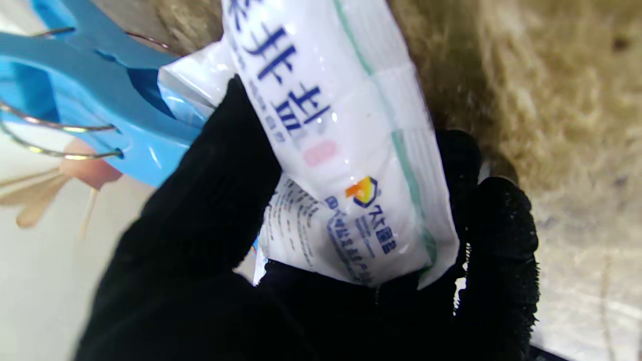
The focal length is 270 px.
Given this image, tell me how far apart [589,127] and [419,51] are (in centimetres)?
4.6

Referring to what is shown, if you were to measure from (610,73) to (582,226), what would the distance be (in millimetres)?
63

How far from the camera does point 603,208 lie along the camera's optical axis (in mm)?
84

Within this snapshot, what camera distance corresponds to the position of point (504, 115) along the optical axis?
76 millimetres

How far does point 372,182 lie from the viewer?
6.8 centimetres

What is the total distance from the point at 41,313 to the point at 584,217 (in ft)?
1.697

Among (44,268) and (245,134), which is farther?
(44,268)

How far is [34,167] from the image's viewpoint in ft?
1.119

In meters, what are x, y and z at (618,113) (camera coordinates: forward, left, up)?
(0.060, -0.066, 0.016)

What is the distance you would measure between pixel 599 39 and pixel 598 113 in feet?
0.062

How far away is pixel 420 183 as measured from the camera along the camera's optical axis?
0.223ft

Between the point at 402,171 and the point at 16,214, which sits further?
the point at 16,214

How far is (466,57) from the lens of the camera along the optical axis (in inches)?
2.70

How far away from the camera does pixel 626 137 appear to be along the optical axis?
0.209 feet

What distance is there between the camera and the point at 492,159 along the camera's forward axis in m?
0.091

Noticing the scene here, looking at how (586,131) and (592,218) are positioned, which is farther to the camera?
(592,218)

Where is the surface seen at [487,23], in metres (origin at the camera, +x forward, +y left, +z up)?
(0.060, -0.036, 0.036)
